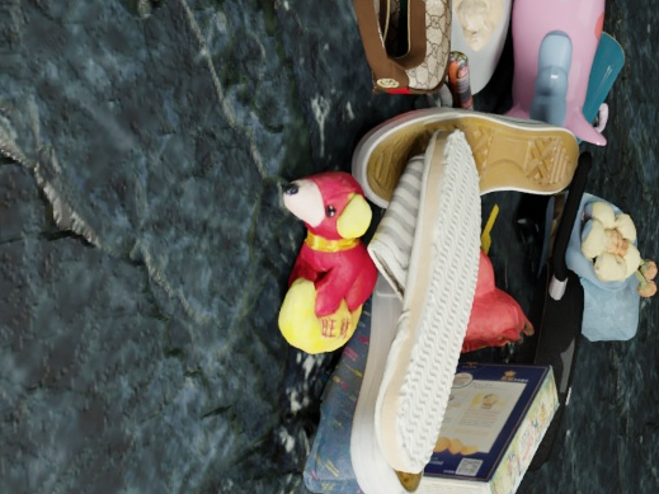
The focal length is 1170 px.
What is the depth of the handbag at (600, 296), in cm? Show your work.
Edge pixels: (585, 193), (617, 341)
Actual span parallel to the image plane ≈ 17.0 cm
Span in pixels = √((617 − 585)² + (341 − 193)²) = 151 px
Depth = focal length × actual span / span in pixels = 1170 × 17.0 / 151 = 131.7 cm
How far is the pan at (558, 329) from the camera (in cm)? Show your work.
Edge pixels: (588, 152), (535, 468)
Actual span parallel to the image plane ≈ 30.1 cm
Span in pixels = √((588 − 535)² + (468 − 152)²) = 320 px
Depth = focal length × actual span / span in pixels = 1170 × 30.1 / 320 = 110.1 cm
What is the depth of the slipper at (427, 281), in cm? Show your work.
Edge pixels: (462, 132), (404, 471)
Actual span parallel to the image plane ≈ 24.9 cm
Span in pixels = √((462 − 404)² + (471 − 132)²) = 344 px
Depth = focal length × actual span / span in pixels = 1170 × 24.9 / 344 = 84.7 cm
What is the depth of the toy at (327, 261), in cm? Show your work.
Edge pixels: (331, 171), (326, 352)
Actual span parallel to the image plane ≈ 13.2 cm
Span in pixels = √((331 − 326)² + (352 − 171)²) = 181 px
Depth = focal length × actual span / span in pixels = 1170 × 13.2 / 181 = 85.3 cm
